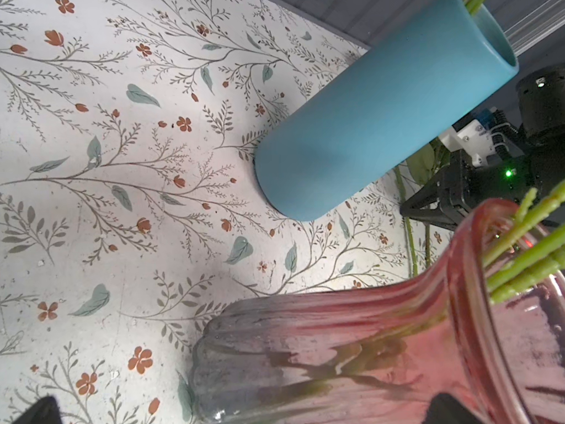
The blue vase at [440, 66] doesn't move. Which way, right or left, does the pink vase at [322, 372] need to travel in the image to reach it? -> right
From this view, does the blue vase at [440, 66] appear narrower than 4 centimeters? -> no
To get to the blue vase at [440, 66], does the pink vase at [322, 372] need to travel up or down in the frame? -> up
